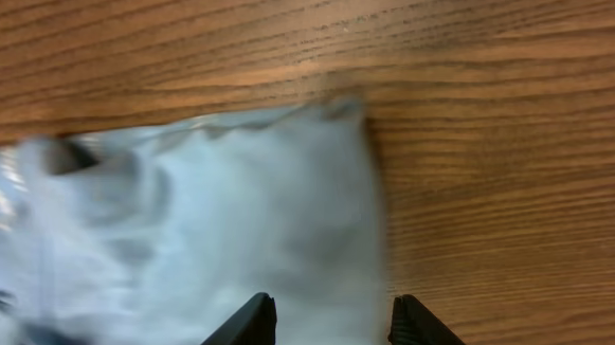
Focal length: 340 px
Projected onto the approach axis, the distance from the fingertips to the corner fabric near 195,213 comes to 4.0 inches.
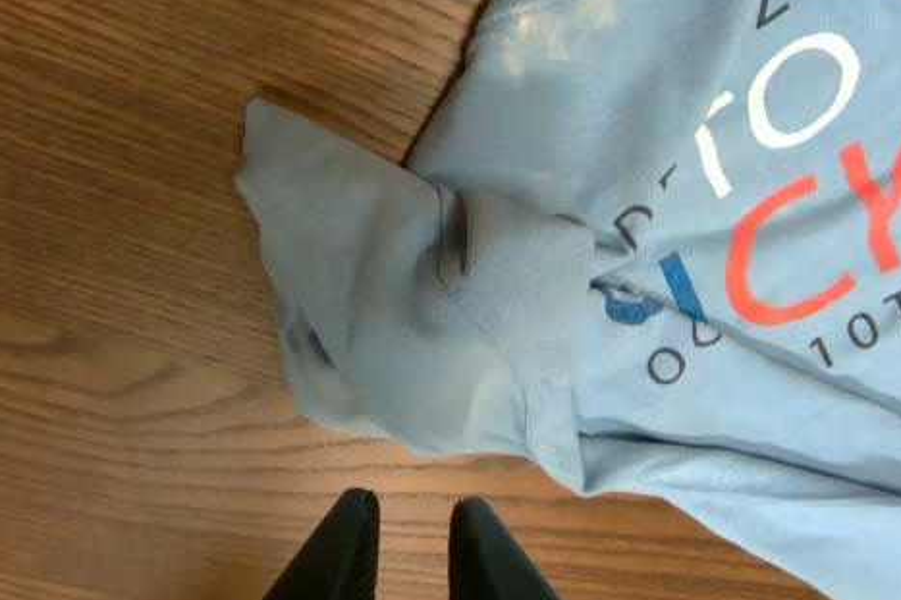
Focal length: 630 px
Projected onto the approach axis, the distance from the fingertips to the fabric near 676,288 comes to 5.5 inches.
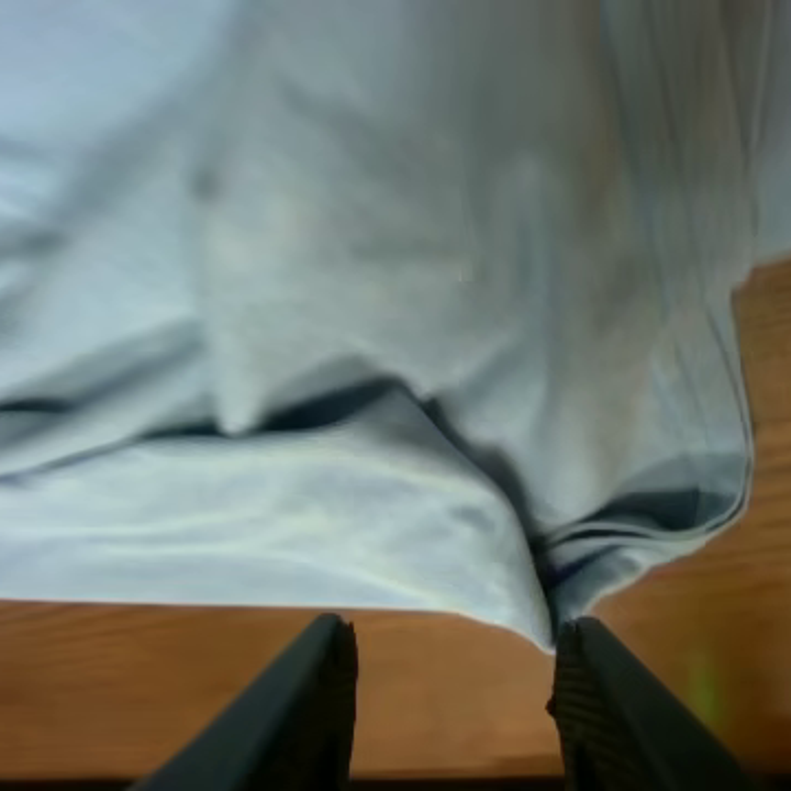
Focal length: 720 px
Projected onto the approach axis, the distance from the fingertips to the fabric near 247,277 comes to 3.4 inches.
